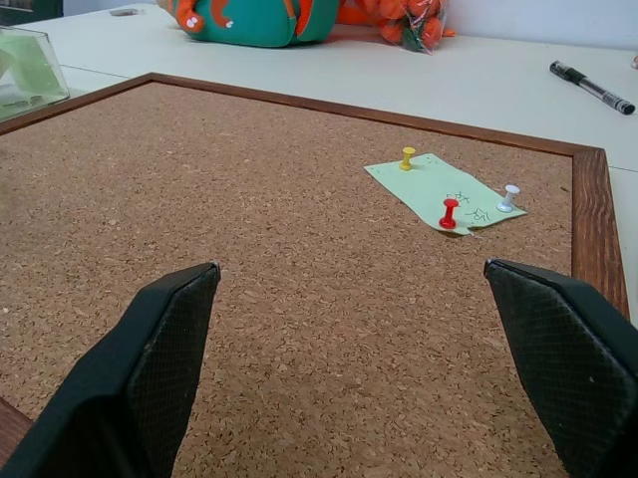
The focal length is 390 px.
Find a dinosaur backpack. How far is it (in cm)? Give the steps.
Pixel: (271, 24)
Opposite edges: (178, 23), (333, 23)
Apparent span = 333 - 178 = 155 px
Actual span: about 20.4 cm
Distance from the camera = focal length * actual span / apparent span = 390 * 20.4 / 155 = 51.3 cm
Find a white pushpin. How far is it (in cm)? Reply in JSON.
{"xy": [503, 206], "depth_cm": 19.3}
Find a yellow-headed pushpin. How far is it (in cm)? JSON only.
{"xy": [409, 151], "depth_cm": 22.3}
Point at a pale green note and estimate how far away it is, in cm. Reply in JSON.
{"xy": [424, 186], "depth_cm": 21.1}
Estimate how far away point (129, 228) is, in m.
0.18
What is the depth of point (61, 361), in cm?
12.5
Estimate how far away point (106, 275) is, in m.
0.16
